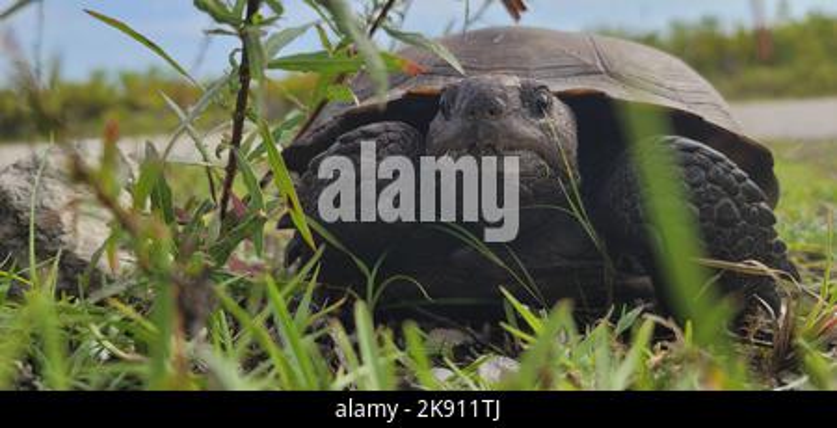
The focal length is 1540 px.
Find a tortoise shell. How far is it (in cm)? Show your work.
Location: (564, 79)
Edges: (326, 108), (724, 101)
Size in pixels = sqrt((724 - 326)^2 + (108 - 101)^2) = 398 px
Actual size: about 16.3 cm
Distance from the camera = focal length * actual size / size in pixels = 1540 * 16.3 / 398 = 63.1 cm
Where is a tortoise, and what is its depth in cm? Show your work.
Location: (540, 131)
Edges: (287, 164), (774, 175)
Size in pixels = sqrt((774 - 287)^2 + (175 - 164)^2) = 487 px
Actual size: about 18.7 cm
Distance from the camera = focal length * actual size / size in pixels = 1540 * 18.7 / 487 = 59.1 cm
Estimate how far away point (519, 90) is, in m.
0.559
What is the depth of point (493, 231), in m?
0.580
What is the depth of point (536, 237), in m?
0.596
